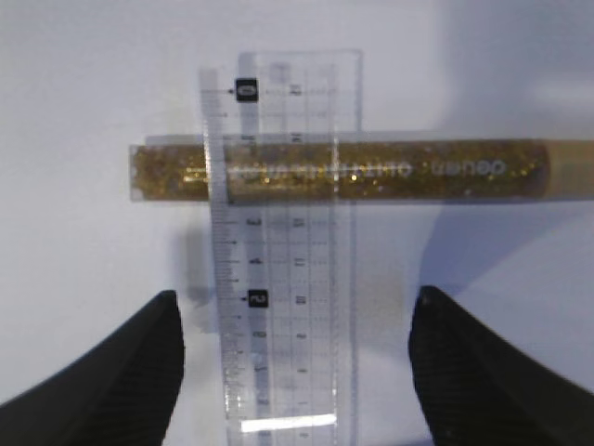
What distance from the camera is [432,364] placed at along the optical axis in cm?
10.3

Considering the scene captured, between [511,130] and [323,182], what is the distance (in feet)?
0.16

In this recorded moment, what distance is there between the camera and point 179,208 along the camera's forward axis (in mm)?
126

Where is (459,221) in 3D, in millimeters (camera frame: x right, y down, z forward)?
(43, 4, 121)

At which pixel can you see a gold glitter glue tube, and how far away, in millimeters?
(371, 169), 107 millimeters

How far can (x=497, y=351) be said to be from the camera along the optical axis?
0.279ft

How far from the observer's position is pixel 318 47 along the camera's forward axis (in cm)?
11.2

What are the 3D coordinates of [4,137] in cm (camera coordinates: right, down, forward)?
(-7.9, -1.8, 12.3)

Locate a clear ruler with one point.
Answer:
(283, 252)

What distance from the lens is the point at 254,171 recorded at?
10.6 cm

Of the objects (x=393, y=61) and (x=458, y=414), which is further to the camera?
(x=393, y=61)

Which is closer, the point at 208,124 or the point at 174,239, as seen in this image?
the point at 208,124

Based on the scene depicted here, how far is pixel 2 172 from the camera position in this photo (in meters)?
0.13

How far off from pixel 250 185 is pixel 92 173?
0.05 metres

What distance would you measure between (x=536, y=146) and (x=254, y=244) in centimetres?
7.0

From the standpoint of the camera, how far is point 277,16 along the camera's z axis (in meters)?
0.11

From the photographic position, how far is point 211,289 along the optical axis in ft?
0.43

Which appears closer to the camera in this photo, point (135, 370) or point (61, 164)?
point (135, 370)
